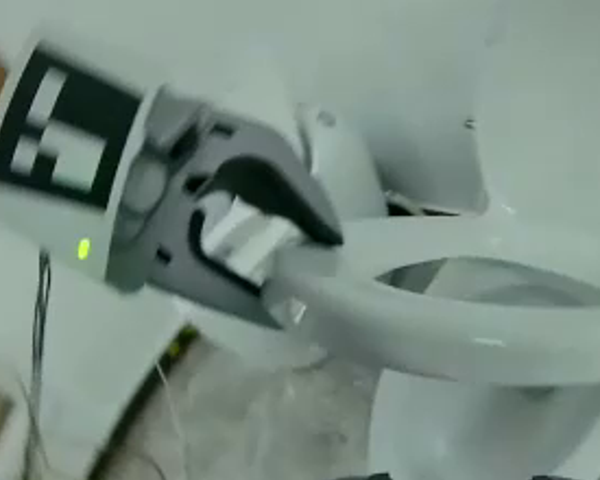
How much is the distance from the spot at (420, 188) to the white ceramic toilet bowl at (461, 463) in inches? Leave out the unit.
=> 40.1
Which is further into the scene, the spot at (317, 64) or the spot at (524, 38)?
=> spot at (317, 64)
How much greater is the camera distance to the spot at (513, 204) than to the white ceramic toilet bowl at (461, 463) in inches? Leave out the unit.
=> 6.2
